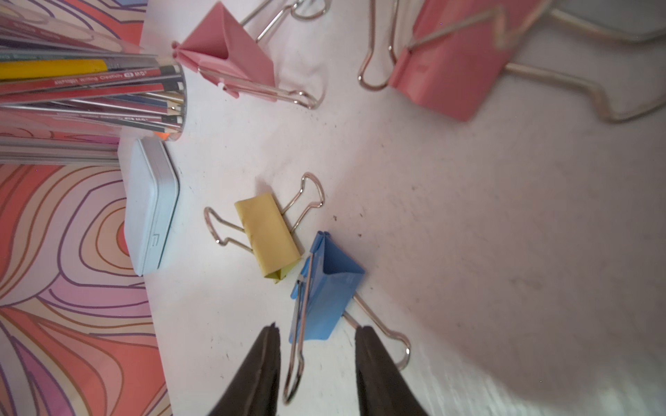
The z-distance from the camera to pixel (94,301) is 17.4 inches.
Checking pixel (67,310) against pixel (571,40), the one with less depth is pixel (571,40).
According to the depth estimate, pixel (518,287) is 3.2 inches from the camera.
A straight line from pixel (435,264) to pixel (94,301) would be 24.0 inches long.
